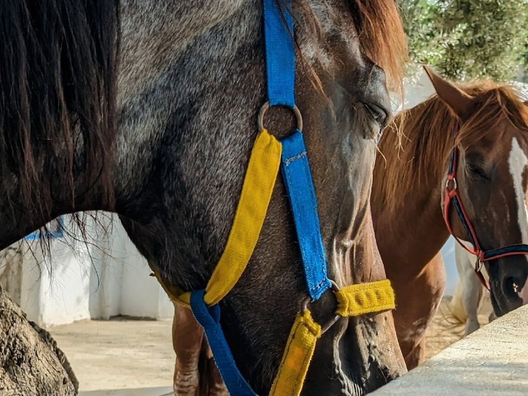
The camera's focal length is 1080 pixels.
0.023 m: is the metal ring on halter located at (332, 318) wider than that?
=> yes
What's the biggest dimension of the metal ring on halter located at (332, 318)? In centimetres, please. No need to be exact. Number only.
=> 7
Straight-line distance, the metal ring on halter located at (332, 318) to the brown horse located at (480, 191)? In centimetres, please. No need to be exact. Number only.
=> 105
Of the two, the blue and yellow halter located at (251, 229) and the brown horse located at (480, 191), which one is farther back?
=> brown horse
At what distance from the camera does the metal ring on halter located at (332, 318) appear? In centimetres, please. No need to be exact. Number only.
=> 139
